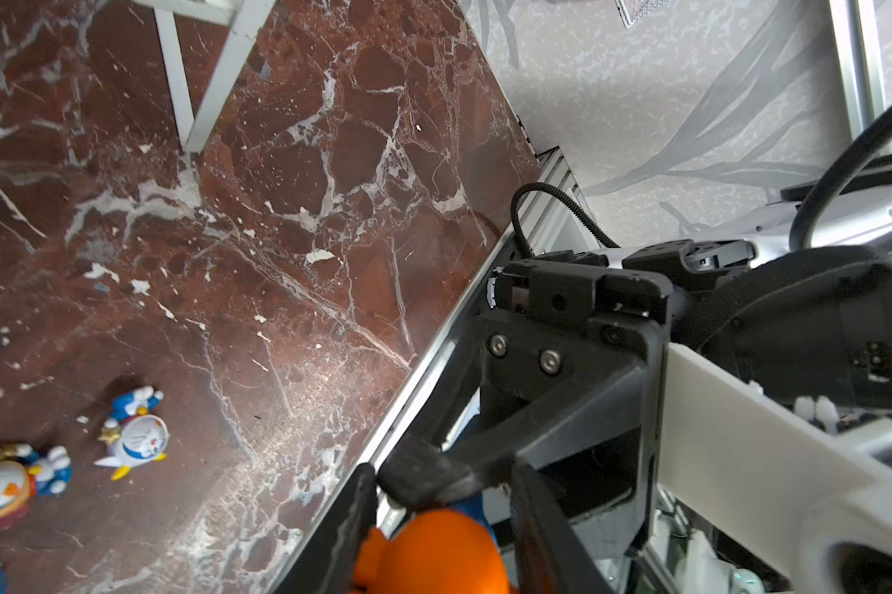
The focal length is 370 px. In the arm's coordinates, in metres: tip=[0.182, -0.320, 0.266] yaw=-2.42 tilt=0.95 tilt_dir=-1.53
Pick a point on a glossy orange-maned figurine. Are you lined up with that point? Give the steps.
Glossy orange-maned figurine: pixel (440, 564)
Where the gripper would land if lowered straight down: (441, 486)
Offset right in the picture ≈ -0.014 m
Offset up in the picture ≈ -0.008 m
Picture right, in the arm's axes = (cos(yaw), sin(yaw)) = (cos(-2.42), sin(-2.42)) = (-0.751, -0.661)
Picture up, in the arm's axes = (-sin(yaw), cos(yaw)) = (0.661, -0.751)
Move = offset right × picture right + offset up × picture up = -0.014 × (-0.751, -0.661) + (-0.008) × (0.661, -0.751) = (0.005, 0.015) m
New position = tip + move = (0.182, -0.320) + (0.005, 0.015) = (0.187, -0.305) m
Distance to move = √(0.005² + 0.015²) = 0.016 m
Lined up (within 0.02 m)? 0.016 < 0.02, so yes
